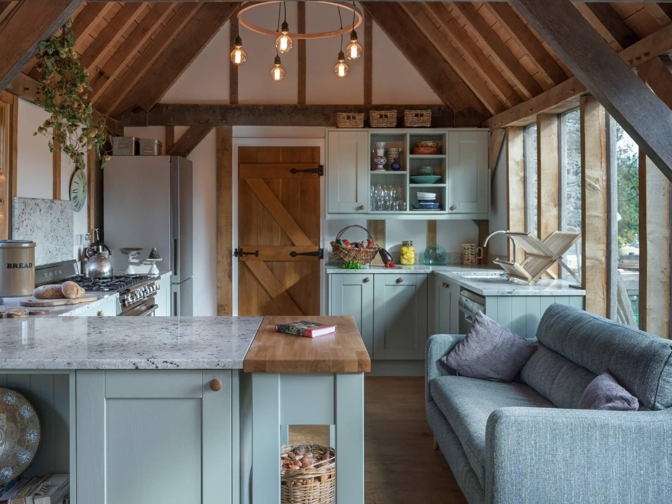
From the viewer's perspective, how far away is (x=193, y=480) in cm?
208

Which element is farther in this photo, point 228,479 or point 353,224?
point 353,224

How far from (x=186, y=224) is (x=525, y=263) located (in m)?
3.21

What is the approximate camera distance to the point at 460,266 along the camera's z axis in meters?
6.18

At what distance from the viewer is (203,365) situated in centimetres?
204

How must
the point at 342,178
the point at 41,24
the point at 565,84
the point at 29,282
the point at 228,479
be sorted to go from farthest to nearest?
the point at 342,178 > the point at 565,84 > the point at 29,282 > the point at 41,24 > the point at 228,479

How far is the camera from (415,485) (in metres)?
3.34

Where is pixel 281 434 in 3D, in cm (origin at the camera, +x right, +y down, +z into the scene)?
(-24, 80, 273)

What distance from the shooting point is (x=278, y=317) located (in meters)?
2.97

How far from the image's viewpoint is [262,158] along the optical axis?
6310 mm

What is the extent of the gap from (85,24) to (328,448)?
3551mm

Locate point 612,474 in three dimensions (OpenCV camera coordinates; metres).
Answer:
(1.02, 0.82, 2.37)

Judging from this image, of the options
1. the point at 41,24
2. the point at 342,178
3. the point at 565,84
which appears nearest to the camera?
the point at 41,24

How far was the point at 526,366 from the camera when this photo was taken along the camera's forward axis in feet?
11.9

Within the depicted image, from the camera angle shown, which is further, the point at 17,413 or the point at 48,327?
the point at 48,327

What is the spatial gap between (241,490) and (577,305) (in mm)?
2973

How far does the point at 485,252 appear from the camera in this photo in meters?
6.38

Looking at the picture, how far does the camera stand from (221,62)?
6.31m

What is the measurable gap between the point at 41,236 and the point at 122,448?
2.98 m

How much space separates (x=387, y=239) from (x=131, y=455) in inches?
183

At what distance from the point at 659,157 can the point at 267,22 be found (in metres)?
4.60

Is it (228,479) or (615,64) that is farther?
(615,64)

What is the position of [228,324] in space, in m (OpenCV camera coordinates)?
(-0.48, 0.32, 2.71)
